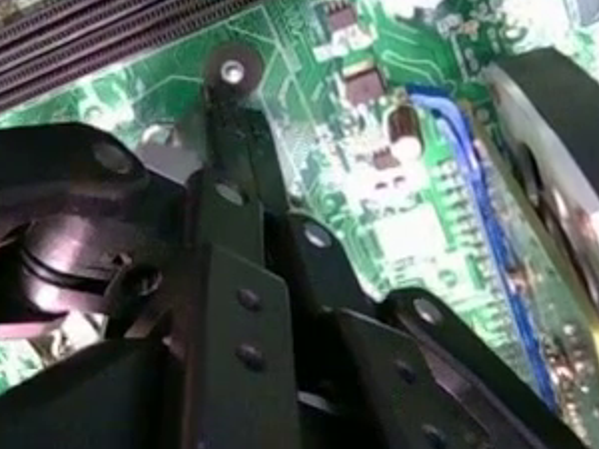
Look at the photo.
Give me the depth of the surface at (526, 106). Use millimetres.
Looks like 117 mm.
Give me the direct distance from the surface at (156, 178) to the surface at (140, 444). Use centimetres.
approx 5.6 cm
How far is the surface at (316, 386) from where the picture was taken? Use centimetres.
Its depth is about 10.4 cm.
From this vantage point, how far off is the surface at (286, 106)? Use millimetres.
The depth is 160 mm.
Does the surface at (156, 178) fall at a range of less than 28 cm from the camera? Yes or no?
Yes.
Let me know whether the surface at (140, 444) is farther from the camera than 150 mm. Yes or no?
No.
